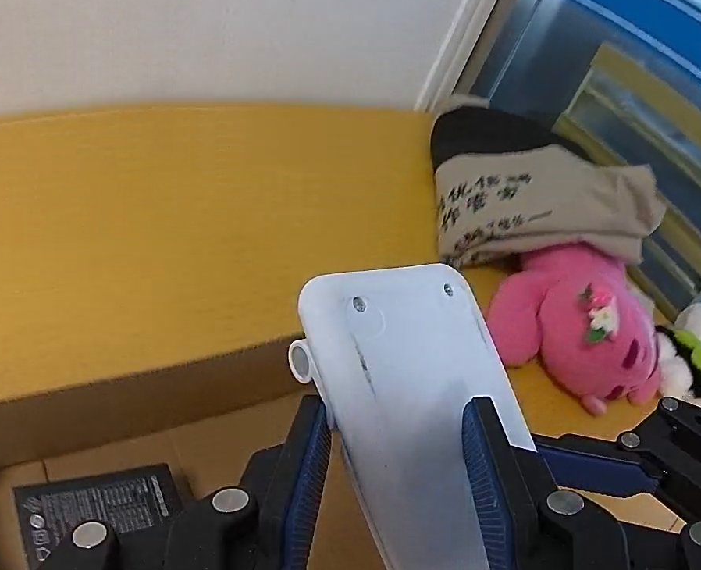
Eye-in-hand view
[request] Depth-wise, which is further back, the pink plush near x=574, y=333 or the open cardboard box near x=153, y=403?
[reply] the pink plush
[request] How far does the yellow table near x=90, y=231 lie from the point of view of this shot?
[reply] 17 inches
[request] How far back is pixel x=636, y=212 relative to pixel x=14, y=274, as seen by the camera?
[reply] 5 inches
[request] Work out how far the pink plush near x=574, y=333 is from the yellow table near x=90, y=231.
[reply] 19 inches
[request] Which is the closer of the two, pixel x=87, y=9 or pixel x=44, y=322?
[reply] pixel x=44, y=322
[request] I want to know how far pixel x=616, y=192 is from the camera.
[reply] 19 inches
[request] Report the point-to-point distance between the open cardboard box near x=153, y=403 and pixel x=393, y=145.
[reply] 24 inches
